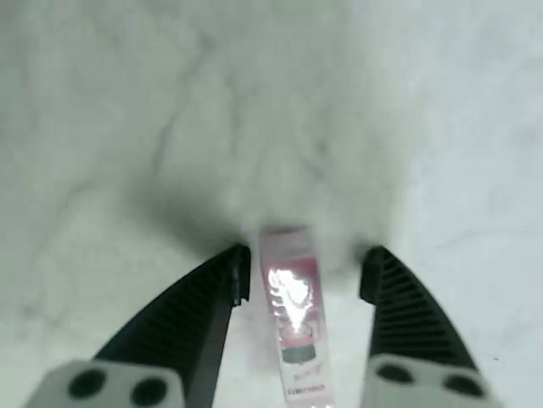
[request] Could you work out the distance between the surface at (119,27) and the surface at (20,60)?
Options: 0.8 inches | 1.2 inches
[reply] 1.2 inches
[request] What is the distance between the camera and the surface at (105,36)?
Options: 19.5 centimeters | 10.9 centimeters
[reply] 10.9 centimeters
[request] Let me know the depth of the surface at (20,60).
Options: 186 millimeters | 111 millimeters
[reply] 111 millimeters
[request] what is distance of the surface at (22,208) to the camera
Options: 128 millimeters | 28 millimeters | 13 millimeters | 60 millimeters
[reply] 128 millimeters
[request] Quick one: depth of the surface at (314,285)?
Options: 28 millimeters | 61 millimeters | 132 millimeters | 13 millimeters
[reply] 132 millimeters
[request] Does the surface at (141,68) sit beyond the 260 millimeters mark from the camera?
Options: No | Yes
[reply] No
